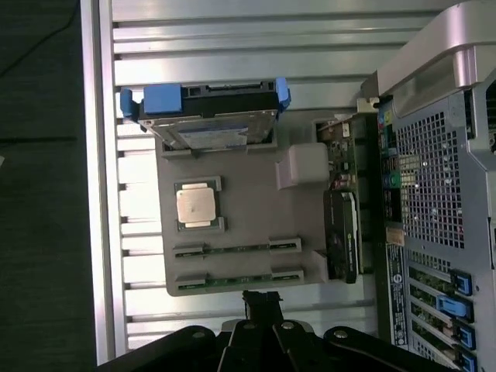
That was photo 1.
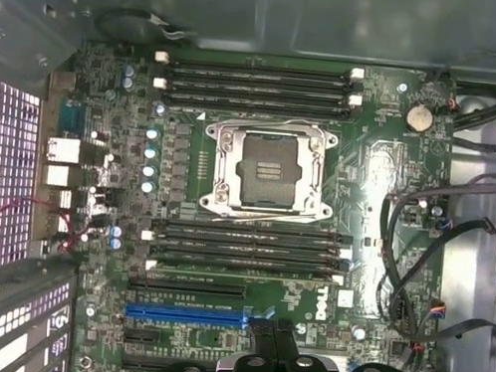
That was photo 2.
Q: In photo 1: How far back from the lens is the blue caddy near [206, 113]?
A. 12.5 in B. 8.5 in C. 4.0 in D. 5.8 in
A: B. 8.5 in
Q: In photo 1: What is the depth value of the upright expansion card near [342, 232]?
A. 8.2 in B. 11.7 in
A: B. 11.7 in
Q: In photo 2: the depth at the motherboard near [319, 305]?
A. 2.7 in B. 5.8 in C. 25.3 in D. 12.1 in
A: D. 12.1 in
